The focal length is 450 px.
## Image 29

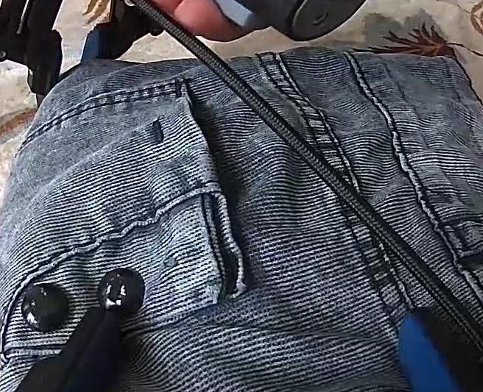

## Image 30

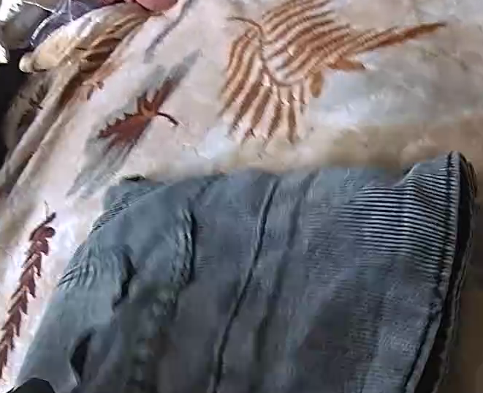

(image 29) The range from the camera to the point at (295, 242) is 12 cm.
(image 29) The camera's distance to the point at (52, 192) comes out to 14 cm.
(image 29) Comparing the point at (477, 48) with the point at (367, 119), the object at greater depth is the point at (477, 48).
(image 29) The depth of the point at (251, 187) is 13 cm.
